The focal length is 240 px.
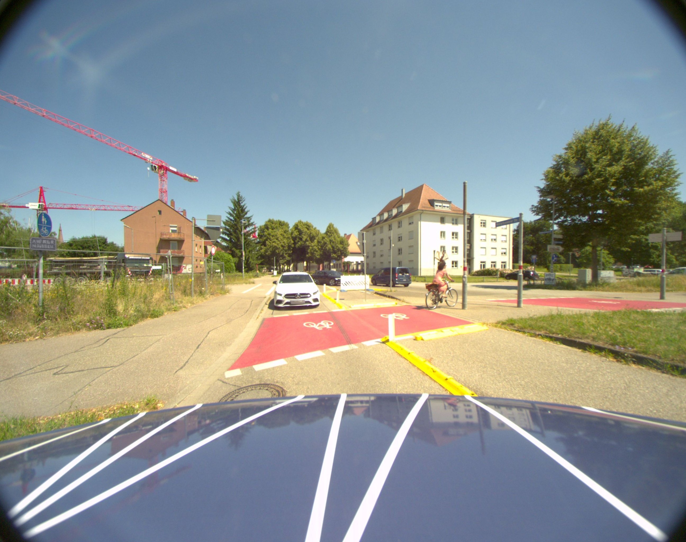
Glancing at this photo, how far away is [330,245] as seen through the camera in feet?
157

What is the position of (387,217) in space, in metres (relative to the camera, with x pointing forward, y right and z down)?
(53.40, 9.67, -12.35)

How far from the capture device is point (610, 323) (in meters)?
6.20

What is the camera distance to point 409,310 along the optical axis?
30.9 ft

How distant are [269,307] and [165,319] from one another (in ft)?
12.7

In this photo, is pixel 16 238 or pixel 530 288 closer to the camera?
pixel 530 288

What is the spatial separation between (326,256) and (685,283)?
142 ft

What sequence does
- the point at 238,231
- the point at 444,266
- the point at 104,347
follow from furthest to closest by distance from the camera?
the point at 238,231, the point at 444,266, the point at 104,347

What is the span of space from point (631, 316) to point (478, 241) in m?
43.8

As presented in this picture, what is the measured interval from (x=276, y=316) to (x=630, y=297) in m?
18.8

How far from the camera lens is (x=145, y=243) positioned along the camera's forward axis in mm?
38725

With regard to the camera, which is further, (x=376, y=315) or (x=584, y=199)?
(x=584, y=199)

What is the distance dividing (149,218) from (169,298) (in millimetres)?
40894

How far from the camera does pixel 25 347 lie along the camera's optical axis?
193 inches

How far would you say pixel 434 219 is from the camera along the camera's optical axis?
142ft

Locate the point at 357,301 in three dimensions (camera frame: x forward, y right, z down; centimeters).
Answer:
(1206, 67, 139)

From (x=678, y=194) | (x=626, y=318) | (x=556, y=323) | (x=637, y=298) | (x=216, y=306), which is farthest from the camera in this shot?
(x=678, y=194)

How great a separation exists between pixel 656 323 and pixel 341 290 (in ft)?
45.4

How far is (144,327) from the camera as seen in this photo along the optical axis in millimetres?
6635

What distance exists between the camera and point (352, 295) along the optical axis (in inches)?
579

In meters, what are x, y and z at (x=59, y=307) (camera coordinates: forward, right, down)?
(6.18, -7.32, 0.86)

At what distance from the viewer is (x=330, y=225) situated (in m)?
50.4

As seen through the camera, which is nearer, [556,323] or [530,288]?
[556,323]
